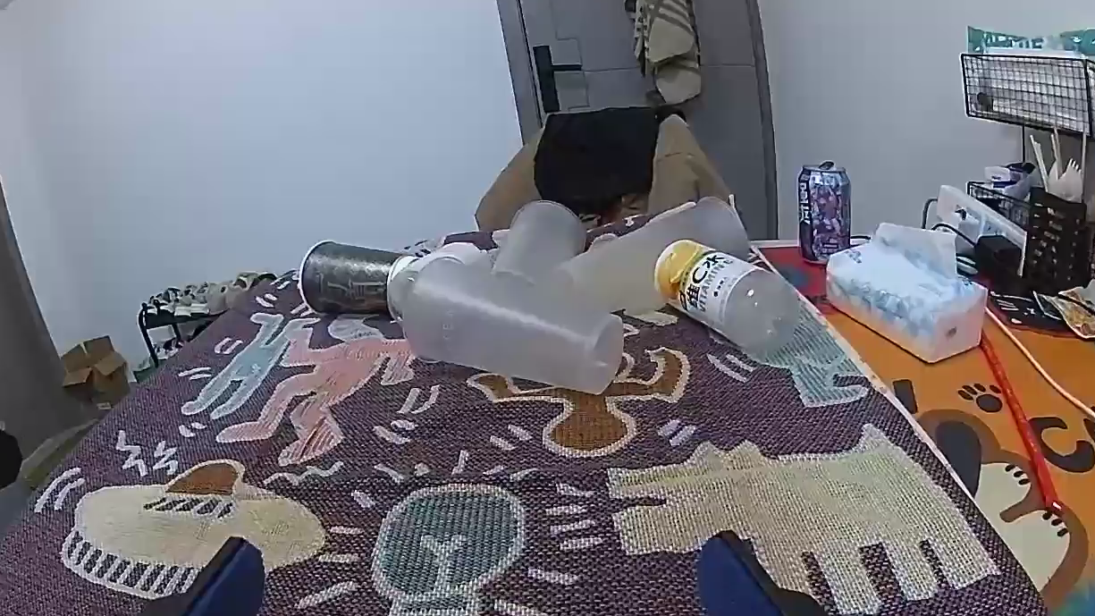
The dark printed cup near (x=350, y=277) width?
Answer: 7.6 centimeters.
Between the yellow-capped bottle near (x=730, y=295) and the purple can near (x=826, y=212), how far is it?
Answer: 26.7 centimeters.
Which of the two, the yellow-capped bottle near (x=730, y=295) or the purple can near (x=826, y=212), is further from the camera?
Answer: The purple can.
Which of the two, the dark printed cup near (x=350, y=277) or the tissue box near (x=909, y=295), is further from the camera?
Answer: The dark printed cup.
